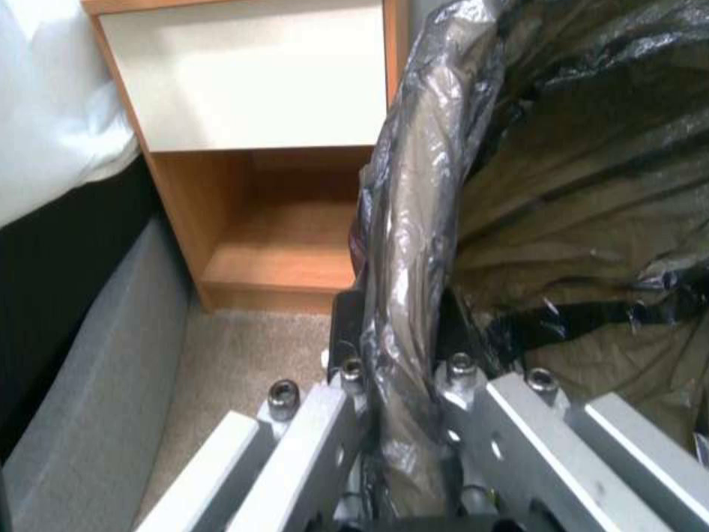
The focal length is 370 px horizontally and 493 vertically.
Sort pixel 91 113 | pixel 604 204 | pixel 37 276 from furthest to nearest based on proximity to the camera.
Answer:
pixel 91 113
pixel 37 276
pixel 604 204

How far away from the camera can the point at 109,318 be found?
0.490 metres

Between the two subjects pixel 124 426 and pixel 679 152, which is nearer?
pixel 679 152

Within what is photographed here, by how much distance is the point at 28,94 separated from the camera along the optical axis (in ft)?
1.348

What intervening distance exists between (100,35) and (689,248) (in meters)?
0.601

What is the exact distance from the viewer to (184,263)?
2.305ft

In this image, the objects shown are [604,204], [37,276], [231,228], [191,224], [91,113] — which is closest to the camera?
[604,204]

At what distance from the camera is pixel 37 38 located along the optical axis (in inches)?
16.71

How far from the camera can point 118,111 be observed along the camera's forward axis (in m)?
0.518

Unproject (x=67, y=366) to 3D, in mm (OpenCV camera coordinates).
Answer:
(-334, 87, 435)

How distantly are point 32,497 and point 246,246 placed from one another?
0.453 m

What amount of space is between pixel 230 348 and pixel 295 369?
0.439 ft

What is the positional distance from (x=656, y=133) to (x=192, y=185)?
25.84 inches

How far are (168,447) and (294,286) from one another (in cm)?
27.9

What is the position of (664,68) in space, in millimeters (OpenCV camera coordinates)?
(129, -61, 156)

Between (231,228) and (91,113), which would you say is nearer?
(91,113)

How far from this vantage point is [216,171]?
29.18 inches

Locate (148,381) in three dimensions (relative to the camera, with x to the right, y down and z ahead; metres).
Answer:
(-0.306, 0.128, 0.553)

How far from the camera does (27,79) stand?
412 mm

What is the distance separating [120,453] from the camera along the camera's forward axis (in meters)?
0.481

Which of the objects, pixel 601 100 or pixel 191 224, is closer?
pixel 601 100

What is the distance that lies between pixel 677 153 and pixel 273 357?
0.593 meters

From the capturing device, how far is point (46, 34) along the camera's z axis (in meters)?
0.431
